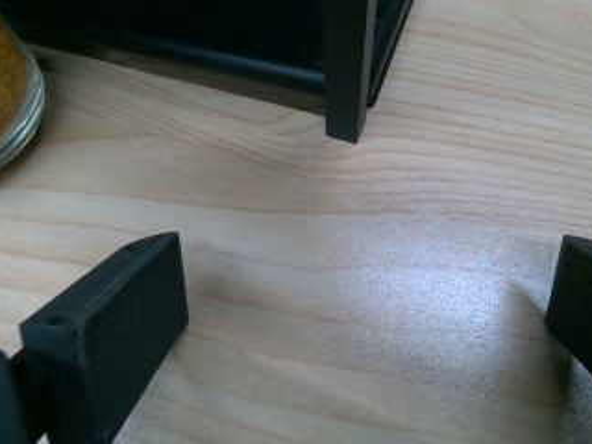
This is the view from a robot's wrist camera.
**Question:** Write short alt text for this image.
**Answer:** An open black gripper above a light wood-grain tabletop, near a black object and a glass item.

**Question:** Compute the depth of the point seen at (346, 74) in camera coordinates.
**Answer:** The camera is 13.5 cm from the point seen at (346, 74).

**Question:** distance point (526, 167) and the point seen at (346, 74)
**Answer:** About 7.9 cm, straight-line.

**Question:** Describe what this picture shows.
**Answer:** Two black gripper fingers are held open over a pale wood-grain surface, with a black object at the top and part of a round glass item with something orange-brown in it at the left edge.

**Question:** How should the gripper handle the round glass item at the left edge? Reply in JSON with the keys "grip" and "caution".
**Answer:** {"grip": "Close gently on the rim or sides and keep it level", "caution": "It looks like glass, so avoid squeezing hard or knocking it"}

